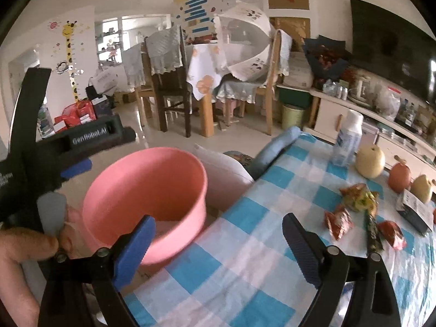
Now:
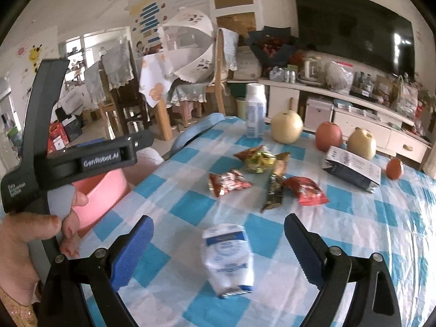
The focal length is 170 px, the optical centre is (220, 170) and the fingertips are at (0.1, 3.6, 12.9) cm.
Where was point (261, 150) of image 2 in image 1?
[366, 189]
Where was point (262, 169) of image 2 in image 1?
[362, 209]
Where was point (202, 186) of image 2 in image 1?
[314, 223]
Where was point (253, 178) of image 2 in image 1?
[353, 216]
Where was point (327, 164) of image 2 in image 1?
[402, 207]
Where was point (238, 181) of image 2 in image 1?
[349, 222]
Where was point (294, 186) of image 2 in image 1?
[387, 230]
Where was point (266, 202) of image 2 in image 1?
[370, 246]
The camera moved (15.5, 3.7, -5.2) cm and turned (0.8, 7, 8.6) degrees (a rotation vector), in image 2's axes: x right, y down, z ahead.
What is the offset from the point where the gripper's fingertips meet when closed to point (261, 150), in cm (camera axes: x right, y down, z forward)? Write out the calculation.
Match in image 1: (366, 189)
Lens distortion: too large to triangulate
Estimated depth: about 28.8 cm
Right of the camera: about 7.1 cm
Down from the camera: about -3.5 cm
Offset = (right, down, depth) - fingertips = (7.1, -3.5, 28.8) - (0.1, 3.6, 12.9) = (7.0, -7.1, 15.9) cm
Would the fingertips close on that exact spot? no
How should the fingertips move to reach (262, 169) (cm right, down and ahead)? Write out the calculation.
Match in image 1: (362, 209)
Lens distortion: too large to triangulate
Estimated depth: about 29.6 cm
Right of the camera: about 7.5 cm
Down from the camera: about 0.0 cm
Offset = (right, down, depth) - fingertips = (7.5, 0.0, 29.6) - (0.1, 3.6, 12.9) = (7.4, -3.6, 16.7) cm
Would the fingertips close on that exact spot? no
